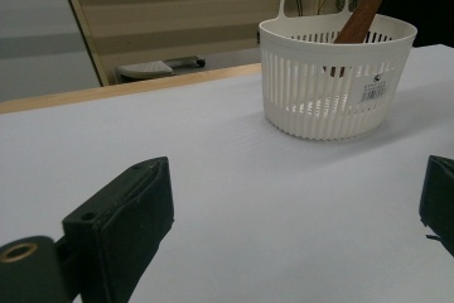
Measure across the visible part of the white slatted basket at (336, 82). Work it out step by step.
Physical size ≈ 14.0 cm
Edges: (261, 70), (402, 70)
Size in the image = 402 − 261 = 141 px
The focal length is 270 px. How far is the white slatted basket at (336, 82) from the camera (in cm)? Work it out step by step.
Distance from the camera = focal length × physical size / size in the image = 270 × 14.0 / 141 = 26.8 cm
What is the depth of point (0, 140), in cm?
28.4
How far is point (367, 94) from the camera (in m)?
0.258
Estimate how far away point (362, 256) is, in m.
0.181
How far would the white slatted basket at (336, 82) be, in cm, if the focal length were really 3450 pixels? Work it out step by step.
Distance from the camera = focal length × physical size / size in the image = 3450 × 14.0 / 141 = 342.6 cm
